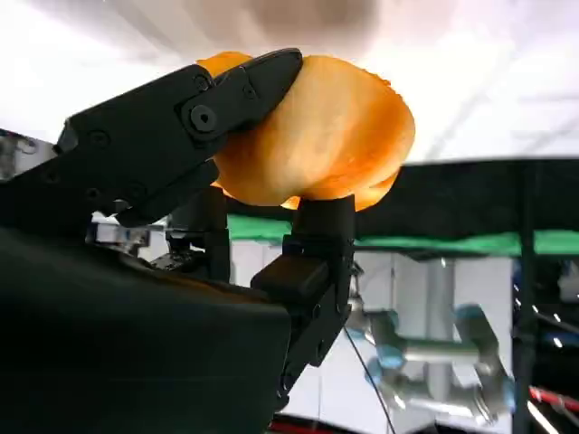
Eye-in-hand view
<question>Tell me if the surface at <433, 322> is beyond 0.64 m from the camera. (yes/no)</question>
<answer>Yes.</answer>
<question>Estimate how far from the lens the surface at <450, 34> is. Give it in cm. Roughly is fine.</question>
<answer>Approx. 17 cm.</answer>
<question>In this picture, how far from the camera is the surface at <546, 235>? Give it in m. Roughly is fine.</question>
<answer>Approx. 0.69 m.</answer>
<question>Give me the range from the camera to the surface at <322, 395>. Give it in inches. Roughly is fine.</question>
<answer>Approx. 72 in.</answer>
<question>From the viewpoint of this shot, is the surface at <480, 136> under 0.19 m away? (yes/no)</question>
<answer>No.</answer>
